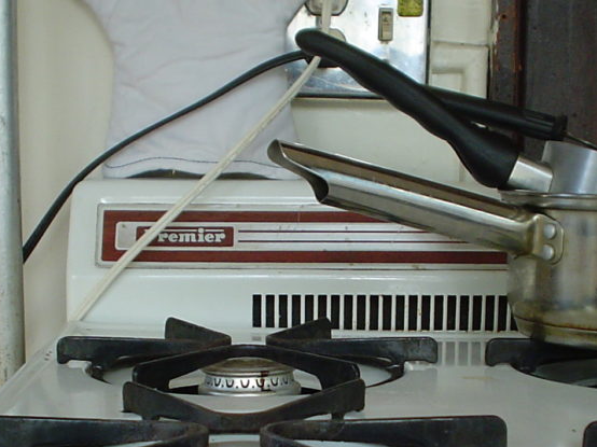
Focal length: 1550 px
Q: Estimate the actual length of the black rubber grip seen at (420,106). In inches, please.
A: It's 6.3 inches long.
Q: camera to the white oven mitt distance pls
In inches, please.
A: Approximately 46.7 inches.
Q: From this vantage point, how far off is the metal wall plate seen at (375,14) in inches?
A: It's about 47.9 inches away.
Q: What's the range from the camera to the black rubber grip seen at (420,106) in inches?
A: Around 38.8 inches.
